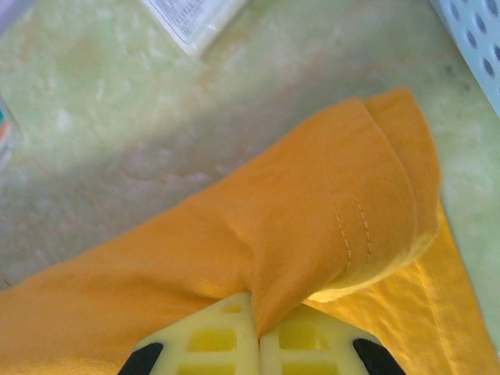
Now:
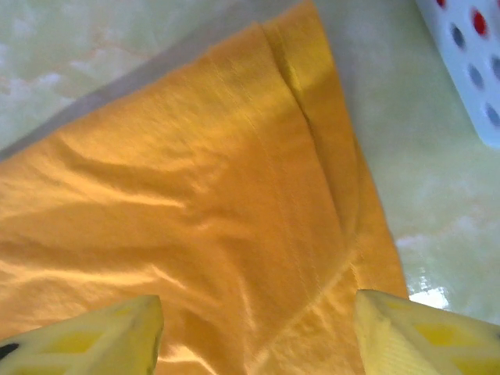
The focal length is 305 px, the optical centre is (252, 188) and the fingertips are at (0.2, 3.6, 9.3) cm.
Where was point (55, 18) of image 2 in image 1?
[210, 134]
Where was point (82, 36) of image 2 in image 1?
[228, 149]
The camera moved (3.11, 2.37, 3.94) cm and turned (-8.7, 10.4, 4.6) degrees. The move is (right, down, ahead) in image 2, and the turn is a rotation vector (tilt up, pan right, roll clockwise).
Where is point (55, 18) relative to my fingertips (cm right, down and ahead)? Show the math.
In image 1: (210, 134)
Lens distortion: small
Without the rotation = (210, 134) rotated by (8.7, -10.4, -4.6) degrees = (142, 87)
Shift in x = 142 - 55 = 87 px
Pixels from centre = 142 - 252 = -110 px
Depth = (focal length * move right - pixels from centre * move ahead) / shift = (305 * 3.11 - (-110) * 3.94) / 87 = (948.55 - (-433.4)) / 87 = 1381.95 / 87 = 15.9 cm
Right of the camera ~ -10.4 cm
Down from the camera ~ -9.0 cm
From the fingertips = (right, down, depth) - fingertips = (-10.4, -9.0, 15.9) - (0.2, 3.6, 9.3) = (-10.6, -12.6, 6.6) cm
Is that point where the fingertips would close? no
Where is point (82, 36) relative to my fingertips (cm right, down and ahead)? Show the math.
In image 1: (228, 149)
Lens distortion: small
Without the rotation = (228, 149) rotated by (8.7, -10.4, -4.6) degrees = (164, 103)
Shift in x = 164 - 82 = 82 px
Pixels from centre = 164 - 252 = -88 px
Depth = (focal length * move right - pixels from centre * move ahead) / shift = (305 * 3.11 - (-88) * 3.94) / 82 = (948.55 - (-346.72)) / 82 = 1295.27 / 82 = 15.8 cm
Right of the camera ~ -8.9 cm
Down from the camera ~ -7.9 cm
From the fingertips = (right, down, depth) - fingertips = (-8.9, -7.9, 15.8) - (0.2, 3.6, 9.3) = (-9.1, -11.5, 6.5) cm
Is that point where the fingertips would close? no
